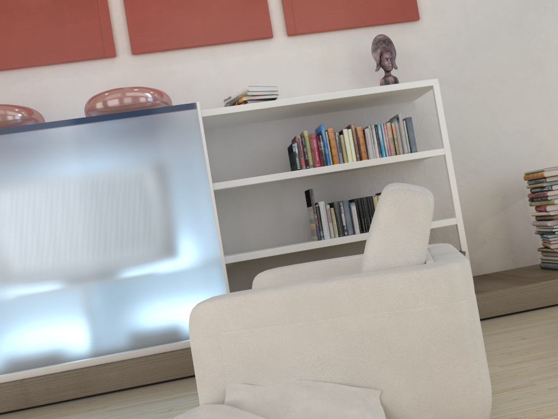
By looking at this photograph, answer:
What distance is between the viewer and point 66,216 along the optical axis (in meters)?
3.12

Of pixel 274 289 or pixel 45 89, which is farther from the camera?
pixel 45 89

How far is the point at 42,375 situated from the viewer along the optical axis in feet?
10.1

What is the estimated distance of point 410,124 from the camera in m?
3.68

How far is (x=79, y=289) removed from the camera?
10.2ft

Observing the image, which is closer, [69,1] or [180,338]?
[180,338]

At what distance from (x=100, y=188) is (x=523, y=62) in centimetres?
325

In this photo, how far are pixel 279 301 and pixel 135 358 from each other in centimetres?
168

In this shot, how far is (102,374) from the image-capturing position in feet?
10.1

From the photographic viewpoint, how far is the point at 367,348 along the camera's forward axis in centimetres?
169

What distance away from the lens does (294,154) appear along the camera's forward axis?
356 centimetres

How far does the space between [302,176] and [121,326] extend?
141 centimetres

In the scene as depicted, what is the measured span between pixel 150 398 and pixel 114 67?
2.26 m

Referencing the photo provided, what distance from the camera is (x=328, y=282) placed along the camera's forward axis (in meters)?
1.72

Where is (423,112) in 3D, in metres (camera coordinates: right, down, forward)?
(1.08, -0.72, 4.12)

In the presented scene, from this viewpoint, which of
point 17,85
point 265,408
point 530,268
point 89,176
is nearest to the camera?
point 265,408

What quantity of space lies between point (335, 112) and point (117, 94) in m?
1.57

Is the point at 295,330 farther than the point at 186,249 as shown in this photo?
No

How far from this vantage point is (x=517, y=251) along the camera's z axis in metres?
4.16

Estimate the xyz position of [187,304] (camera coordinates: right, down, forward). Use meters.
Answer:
(-0.53, 0.55, 3.18)

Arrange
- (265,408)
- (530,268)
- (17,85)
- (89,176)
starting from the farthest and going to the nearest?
(530,268), (17,85), (89,176), (265,408)

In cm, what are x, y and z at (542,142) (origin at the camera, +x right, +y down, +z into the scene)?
(201, -51, 423)

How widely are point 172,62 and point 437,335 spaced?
2.93 metres
